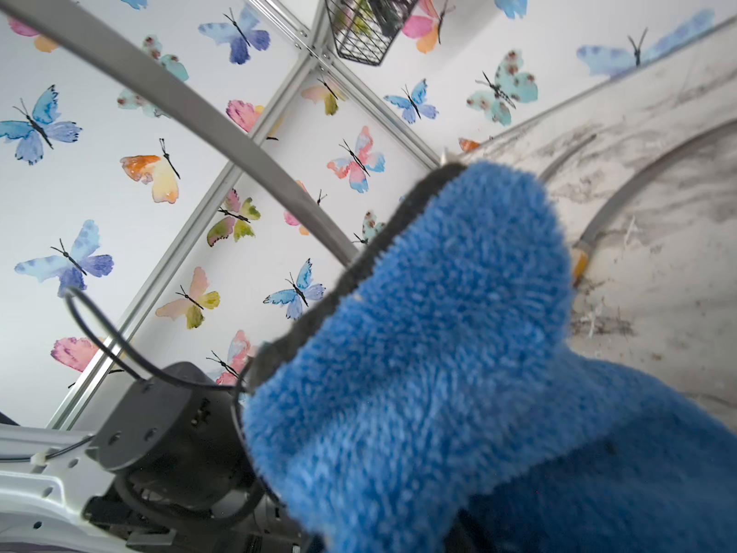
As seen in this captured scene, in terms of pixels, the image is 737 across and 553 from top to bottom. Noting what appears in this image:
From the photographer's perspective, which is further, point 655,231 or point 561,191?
point 561,191

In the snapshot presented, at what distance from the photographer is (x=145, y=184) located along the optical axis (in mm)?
639

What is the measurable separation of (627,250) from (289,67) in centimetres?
73.6

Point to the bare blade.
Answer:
(201, 114)

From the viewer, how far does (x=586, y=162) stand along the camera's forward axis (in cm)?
37.3

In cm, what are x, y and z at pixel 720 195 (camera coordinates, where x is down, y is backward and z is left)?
(-6.0, -23.6, -28.0)

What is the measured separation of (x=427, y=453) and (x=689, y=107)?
0.438m

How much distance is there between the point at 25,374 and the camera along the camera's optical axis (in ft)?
1.889

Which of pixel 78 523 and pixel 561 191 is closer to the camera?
pixel 78 523

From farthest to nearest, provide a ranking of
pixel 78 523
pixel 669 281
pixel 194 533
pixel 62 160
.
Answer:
1. pixel 62 160
2. pixel 669 281
3. pixel 78 523
4. pixel 194 533

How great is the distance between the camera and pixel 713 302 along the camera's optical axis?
207 mm

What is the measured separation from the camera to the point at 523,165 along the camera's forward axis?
482 mm

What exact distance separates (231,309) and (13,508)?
47.6 centimetres

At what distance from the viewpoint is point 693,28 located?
349mm

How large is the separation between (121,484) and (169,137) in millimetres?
684

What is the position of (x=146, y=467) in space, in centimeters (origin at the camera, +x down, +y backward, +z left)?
(8.2, -14.6, 10.2)

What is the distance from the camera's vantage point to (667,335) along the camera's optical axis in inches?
8.64

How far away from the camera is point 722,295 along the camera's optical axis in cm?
20.5
